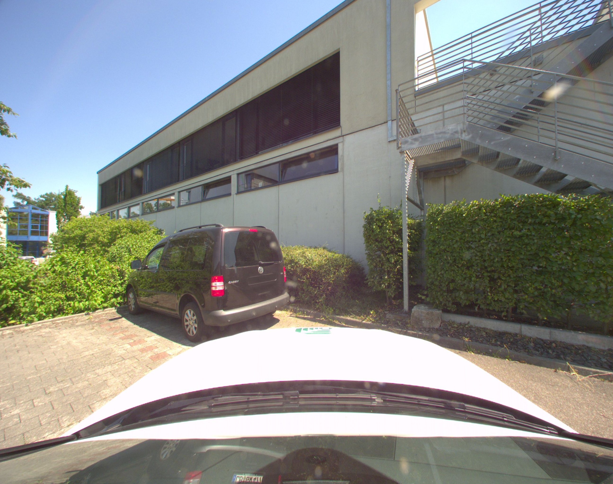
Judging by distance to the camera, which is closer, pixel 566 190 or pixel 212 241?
pixel 212 241

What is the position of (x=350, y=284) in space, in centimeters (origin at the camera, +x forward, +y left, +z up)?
(555, -95, -106)

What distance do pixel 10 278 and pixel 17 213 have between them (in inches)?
130

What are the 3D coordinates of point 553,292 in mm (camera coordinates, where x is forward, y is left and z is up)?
(3175, -3364, -715)

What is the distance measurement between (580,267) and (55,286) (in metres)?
9.37

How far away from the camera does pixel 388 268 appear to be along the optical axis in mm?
4483

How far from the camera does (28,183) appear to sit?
22.6ft

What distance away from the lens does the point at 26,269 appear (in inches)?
185

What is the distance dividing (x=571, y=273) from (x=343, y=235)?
16.8 ft

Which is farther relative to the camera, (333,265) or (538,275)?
(333,265)

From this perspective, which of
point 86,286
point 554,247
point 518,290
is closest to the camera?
point 554,247

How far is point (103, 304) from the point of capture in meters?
5.45

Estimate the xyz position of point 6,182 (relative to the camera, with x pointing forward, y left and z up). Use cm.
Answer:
(668, 887, 167)

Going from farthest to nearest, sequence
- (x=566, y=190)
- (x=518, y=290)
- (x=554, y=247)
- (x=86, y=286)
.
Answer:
(x=86, y=286) → (x=566, y=190) → (x=518, y=290) → (x=554, y=247)

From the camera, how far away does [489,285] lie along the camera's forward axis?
3621 mm

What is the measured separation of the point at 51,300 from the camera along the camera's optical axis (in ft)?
16.1

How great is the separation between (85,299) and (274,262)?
194 inches

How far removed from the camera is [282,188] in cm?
911

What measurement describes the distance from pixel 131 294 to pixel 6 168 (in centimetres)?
571

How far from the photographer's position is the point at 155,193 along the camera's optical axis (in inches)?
623

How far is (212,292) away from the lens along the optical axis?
332 centimetres

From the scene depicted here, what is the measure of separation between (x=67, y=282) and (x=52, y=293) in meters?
0.41

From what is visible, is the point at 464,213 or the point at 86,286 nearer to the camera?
the point at 464,213
